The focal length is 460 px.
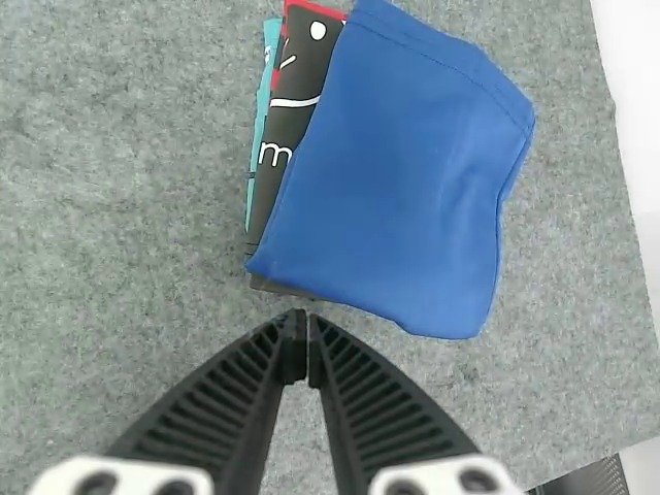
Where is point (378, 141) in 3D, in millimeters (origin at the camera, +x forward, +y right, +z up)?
(266, 22, 61)

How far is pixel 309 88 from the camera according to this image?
11.02 inches

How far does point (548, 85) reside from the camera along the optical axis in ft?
1.314

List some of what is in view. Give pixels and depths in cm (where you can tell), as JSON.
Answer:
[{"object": "teal shirt", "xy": [255, 154]}, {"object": "black shirt", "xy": [298, 84], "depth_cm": 27.8}, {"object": "blue shirt", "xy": [402, 174], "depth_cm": 26.7}]

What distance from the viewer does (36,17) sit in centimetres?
28.1

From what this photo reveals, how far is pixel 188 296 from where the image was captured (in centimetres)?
29.8

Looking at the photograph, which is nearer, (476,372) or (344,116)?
(344,116)

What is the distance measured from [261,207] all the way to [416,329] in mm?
116

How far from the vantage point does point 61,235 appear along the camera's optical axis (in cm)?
27.8

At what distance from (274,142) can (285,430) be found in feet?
0.619

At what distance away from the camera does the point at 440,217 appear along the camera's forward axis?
269mm

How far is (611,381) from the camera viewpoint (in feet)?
1.315

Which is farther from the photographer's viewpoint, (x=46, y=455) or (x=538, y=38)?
(x=538, y=38)

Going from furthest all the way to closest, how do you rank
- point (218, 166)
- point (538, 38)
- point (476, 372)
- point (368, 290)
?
point (538, 38)
point (476, 372)
point (218, 166)
point (368, 290)

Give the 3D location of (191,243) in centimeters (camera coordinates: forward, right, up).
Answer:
(30.1, -9.6, 0.3)

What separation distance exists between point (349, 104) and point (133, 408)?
0.733 ft

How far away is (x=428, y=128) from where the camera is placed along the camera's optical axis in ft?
0.884

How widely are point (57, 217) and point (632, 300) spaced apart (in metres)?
0.453
